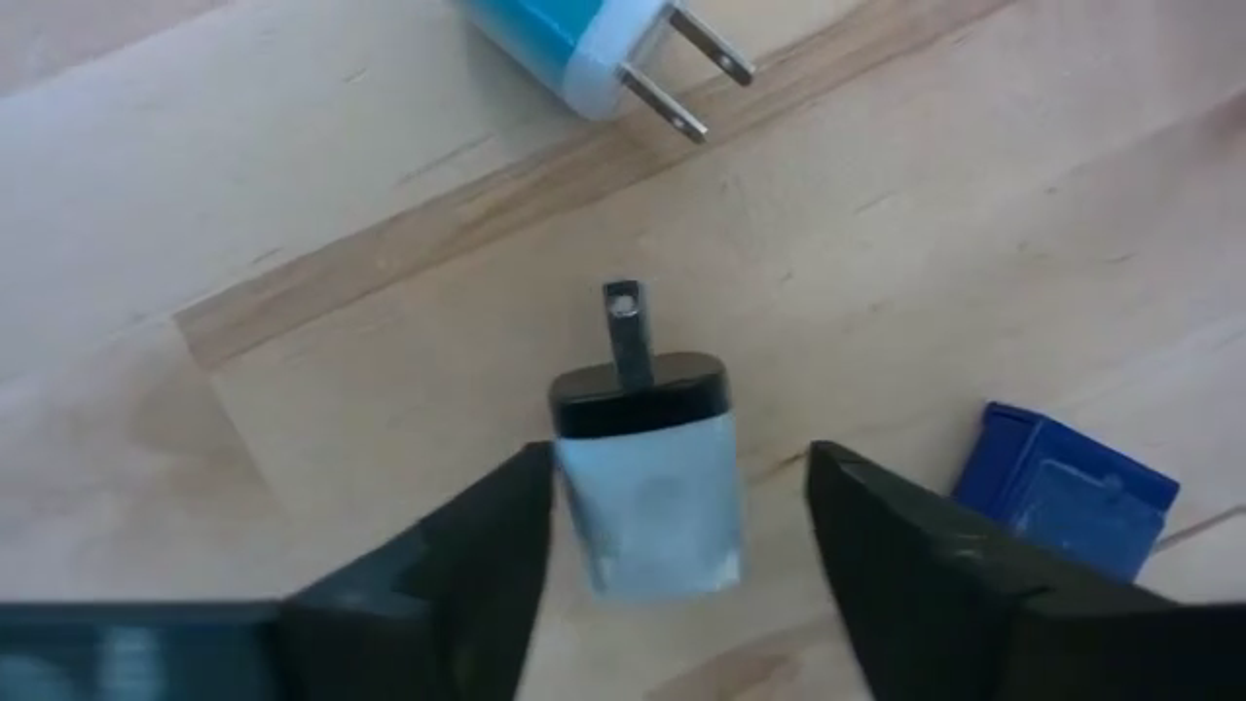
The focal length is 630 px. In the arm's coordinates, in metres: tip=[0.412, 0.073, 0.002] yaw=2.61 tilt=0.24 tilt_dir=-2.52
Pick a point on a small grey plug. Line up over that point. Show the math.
Small grey plug: pixel (649, 485)
Spot straight below the gripper: (686, 466)
Offset right in the picture: about -0.009 m
Offset up in the picture: about 0.002 m
Picture right, in the arm's axes = (cos(yaw), sin(yaw)) = (cos(2.61), sin(2.61)) = (-0.862, 0.507)
Picture up, in the arm's axes = (-sin(yaw), cos(yaw)) = (-0.507, -0.862)
Move = offset right * picture right + offset up * picture up = -0.009 * (-0.862, 0.507) + 0.002 * (-0.507, -0.862) = (0.007, -0.006) m
Goal = tip + move = (0.412, 0.073) + (0.007, -0.006) = (0.419, 0.067) m
Distance to move = sqrt(0.007^2 + (-0.006)^2) = 0.009 m
Lined up already (within 0.02 m)? 0.009 < 0.02, so yes
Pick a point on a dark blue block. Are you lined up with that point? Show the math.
Dark blue block: pixel (1062, 485)
Spot straight below the gripper: (686, 466)
Offset right in the picture: about 0.070 m
Offset up in the picture: about -0.006 m
Picture right, in the arm's axes = (cos(yaw), sin(yaw)) = (cos(2.61), sin(2.61)) = (-0.862, 0.507)
Picture up, in the arm's axes = (-sin(yaw), cos(yaw)) = (-0.507, -0.862)
Move = offset right * picture right + offset up * picture up = 0.070 * (-0.862, 0.507) + (-0.006) * (-0.507, -0.862) = (-0.057, 0.041) m
Goal = tip + move = (0.412, 0.073) + (-0.057, 0.041) = (0.355, 0.114) m
Distance to move = sqrt((-0.057)^2 + 0.041^2) = 0.070 m
Lined up (within 0.02 m)? 0.070 >= 0.02, so no
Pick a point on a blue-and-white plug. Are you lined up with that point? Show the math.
Blue-and-white plug: pixel (583, 39)
Spot straight below the gripper: (686, 466)
Offset right in the picture: about -0.018 m
Offset up in the picture: about 0.066 m
Picture right, in the arm's axes = (cos(yaw), sin(yaw)) = (cos(2.61), sin(2.61)) = (-0.862, 0.507)
Picture up, in the arm's axes = (-sin(yaw), cos(yaw)) = (-0.507, -0.862)
Move = offset right * picture right + offset up * picture up = -0.018 * (-0.862, 0.507) + 0.066 * (-0.507, -0.862) = (-0.018, -0.066) m
Goal = tip + move = (0.412, 0.073) + (-0.018, -0.066) = (0.394, 0.007) m
Distance to move = sqrt((-0.018)^2 + (-0.066)^2) = 0.068 m
Lined up (within 0.02 m)? 0.068 >= 0.02, so no
